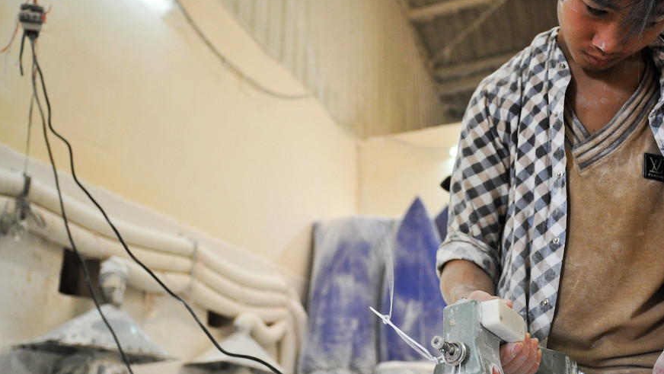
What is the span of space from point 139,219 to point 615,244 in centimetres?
172

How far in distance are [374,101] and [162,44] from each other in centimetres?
267

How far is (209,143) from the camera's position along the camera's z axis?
8.89ft

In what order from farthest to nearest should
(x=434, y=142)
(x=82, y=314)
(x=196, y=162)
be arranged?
(x=434, y=142), (x=196, y=162), (x=82, y=314)

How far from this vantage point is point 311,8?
4025 mm

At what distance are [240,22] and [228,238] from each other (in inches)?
43.7

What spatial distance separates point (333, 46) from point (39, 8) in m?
2.68

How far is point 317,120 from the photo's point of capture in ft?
12.6

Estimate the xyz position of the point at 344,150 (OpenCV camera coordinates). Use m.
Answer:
(0.09, -0.25, 4.22)

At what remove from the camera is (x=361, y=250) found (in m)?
3.22

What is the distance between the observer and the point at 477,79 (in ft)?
21.6

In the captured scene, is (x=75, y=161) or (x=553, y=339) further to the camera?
(x=75, y=161)

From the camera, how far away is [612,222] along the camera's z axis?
97 centimetres

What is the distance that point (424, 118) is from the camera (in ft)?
20.9

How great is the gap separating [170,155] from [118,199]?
355 mm

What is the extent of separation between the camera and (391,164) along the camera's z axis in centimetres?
437

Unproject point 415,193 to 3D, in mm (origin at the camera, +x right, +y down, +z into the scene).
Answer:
(583, 47, 4239)

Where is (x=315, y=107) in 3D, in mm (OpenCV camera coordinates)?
(-99, -493, 3829)

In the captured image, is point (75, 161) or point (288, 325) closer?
point (75, 161)

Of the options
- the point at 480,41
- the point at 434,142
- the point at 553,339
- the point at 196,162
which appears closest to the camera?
the point at 553,339

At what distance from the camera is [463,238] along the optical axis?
1062 mm

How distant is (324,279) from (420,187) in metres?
1.35

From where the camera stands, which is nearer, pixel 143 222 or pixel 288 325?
pixel 143 222
